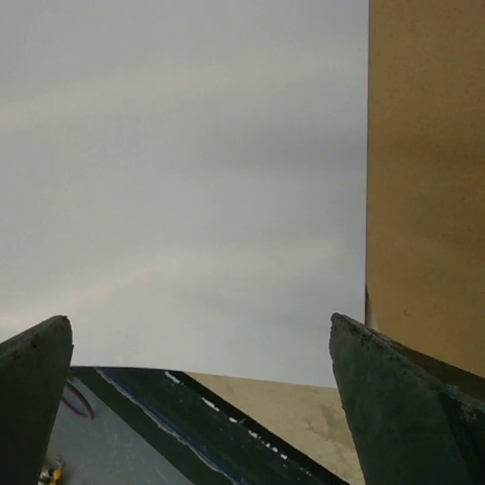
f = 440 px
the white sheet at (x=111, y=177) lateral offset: left by 5 centimeters
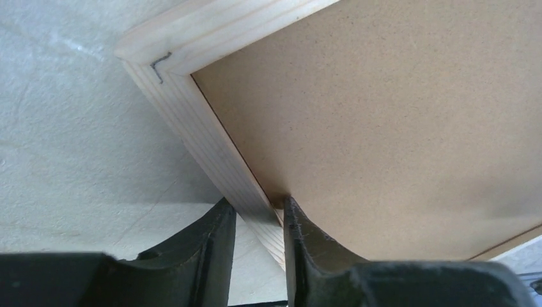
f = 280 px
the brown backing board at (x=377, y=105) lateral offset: right by 6 centimeters
